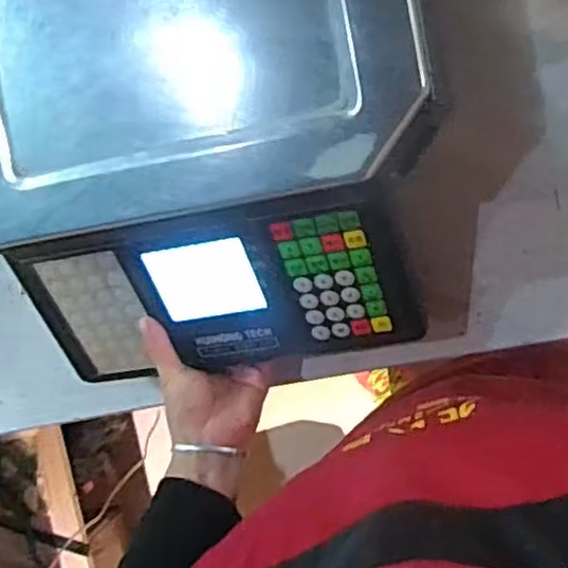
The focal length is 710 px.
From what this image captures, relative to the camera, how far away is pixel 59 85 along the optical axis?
0.507 metres

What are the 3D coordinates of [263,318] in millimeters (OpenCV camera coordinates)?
(-15, 27, 588)

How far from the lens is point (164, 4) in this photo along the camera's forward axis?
0.476 meters

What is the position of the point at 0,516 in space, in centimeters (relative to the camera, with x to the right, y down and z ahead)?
(-43.4, 35.5, 118.9)

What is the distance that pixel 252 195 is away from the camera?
495 mm

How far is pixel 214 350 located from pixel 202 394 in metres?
0.035

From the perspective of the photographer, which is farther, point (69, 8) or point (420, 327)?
point (420, 327)

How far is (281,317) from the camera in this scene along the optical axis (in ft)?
1.901

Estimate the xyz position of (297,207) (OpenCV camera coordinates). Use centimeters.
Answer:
(1.1, -5.5, 50.5)

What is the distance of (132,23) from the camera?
0.485m

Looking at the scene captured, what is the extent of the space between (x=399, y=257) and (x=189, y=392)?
0.202 m

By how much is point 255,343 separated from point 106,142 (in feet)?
0.659

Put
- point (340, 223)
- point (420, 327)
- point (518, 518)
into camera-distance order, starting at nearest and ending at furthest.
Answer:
point (518, 518), point (340, 223), point (420, 327)

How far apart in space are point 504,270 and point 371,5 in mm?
269

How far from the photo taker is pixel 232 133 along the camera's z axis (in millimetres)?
487

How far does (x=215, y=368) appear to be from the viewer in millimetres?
600

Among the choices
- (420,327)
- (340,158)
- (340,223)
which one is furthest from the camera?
(420,327)

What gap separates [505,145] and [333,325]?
0.209 m

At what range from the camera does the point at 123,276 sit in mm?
576

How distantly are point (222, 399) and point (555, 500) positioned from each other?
350mm

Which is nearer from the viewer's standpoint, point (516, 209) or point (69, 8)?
point (69, 8)

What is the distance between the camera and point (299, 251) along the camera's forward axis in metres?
0.534
